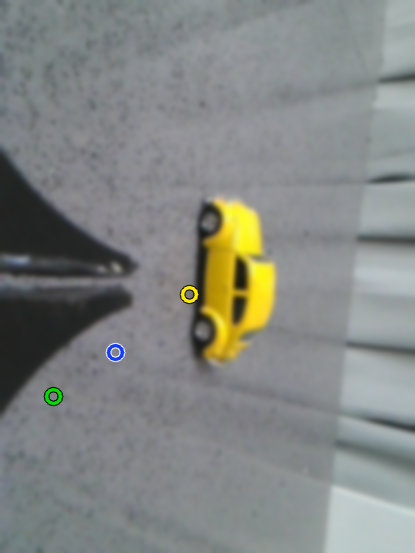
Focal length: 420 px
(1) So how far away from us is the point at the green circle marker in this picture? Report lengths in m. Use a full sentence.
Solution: The camera sees the point at the green circle marker at a depth of 0.186 m.
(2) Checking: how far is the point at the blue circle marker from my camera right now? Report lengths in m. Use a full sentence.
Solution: The photo places the point at the blue circle marker at a depth of 0.216 m.
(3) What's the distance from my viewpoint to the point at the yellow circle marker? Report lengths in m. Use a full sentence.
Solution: The z-distance from the camera to the point at the yellow circle marker is 0.268 m.
